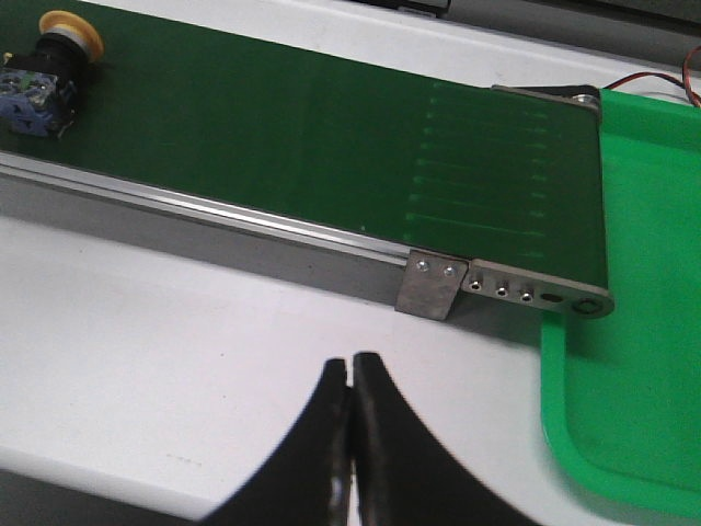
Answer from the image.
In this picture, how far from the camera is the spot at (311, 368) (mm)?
Along the camera's viewing axis, the spot at (311, 368) is 332 mm out.
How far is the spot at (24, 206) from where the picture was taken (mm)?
The spot at (24, 206) appears at a camera distance of 368 mm.
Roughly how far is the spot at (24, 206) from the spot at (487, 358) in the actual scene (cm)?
In the real scene, the spot at (24, 206) and the spot at (487, 358) are separated by 32.4 cm, point to point.
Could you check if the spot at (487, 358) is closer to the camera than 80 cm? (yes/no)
Yes
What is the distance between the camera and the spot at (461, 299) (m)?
The depth of the spot at (461, 299) is 0.366 m.
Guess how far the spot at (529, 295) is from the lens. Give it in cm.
The camera is separated from the spot at (529, 295) by 30.2 cm.
